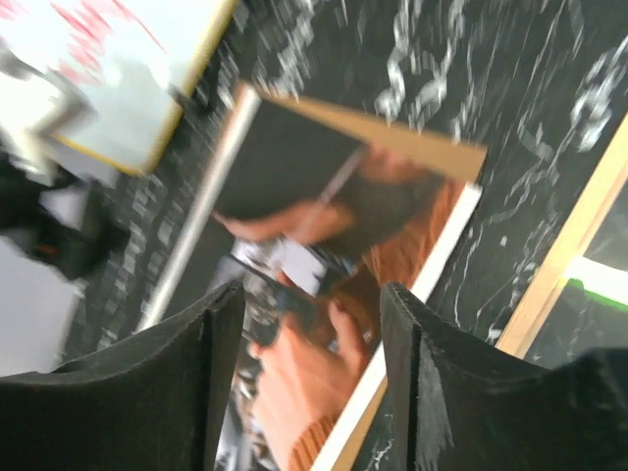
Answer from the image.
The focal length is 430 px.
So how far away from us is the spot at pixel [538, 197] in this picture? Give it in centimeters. 32.2
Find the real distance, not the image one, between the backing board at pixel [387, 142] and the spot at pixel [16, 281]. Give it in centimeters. 56.3
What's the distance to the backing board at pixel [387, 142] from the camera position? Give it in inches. 15.6
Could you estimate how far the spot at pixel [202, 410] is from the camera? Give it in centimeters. 10.4
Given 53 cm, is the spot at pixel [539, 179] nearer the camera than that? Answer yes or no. yes
